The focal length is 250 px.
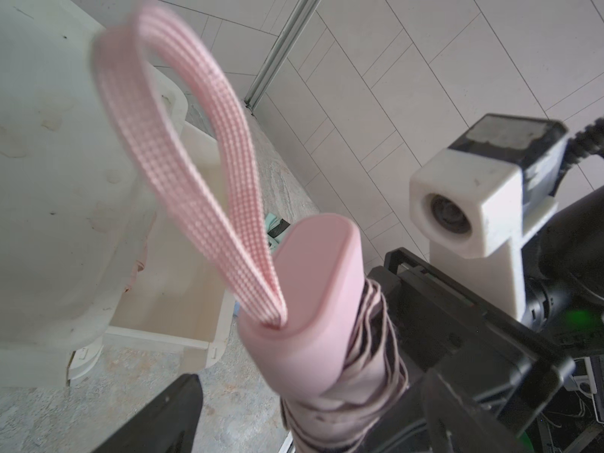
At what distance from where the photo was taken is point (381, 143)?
0.711 meters

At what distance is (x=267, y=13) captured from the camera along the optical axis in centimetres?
66.0

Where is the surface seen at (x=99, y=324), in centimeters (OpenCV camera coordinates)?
(-13.2, 6.0, 17.0)

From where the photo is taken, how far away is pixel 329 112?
758mm

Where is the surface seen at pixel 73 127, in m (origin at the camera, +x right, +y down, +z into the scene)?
(-0.191, -0.078, 0.226)

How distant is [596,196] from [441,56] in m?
0.584

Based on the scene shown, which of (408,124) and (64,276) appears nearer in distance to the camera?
(64,276)

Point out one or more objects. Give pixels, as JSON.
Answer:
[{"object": "pink umbrella", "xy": [337, 377]}]

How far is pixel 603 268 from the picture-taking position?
0.137 m

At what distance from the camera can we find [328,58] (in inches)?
27.93

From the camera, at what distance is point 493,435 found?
5.7 centimetres

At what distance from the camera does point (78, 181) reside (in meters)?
0.209

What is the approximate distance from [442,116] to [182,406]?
2.383 feet

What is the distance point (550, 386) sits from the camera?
0.099 metres

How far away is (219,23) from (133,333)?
0.637 meters

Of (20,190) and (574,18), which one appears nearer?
(20,190)

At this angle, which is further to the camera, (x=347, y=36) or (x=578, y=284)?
(x=347, y=36)

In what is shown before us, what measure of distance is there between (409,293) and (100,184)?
25.0 cm
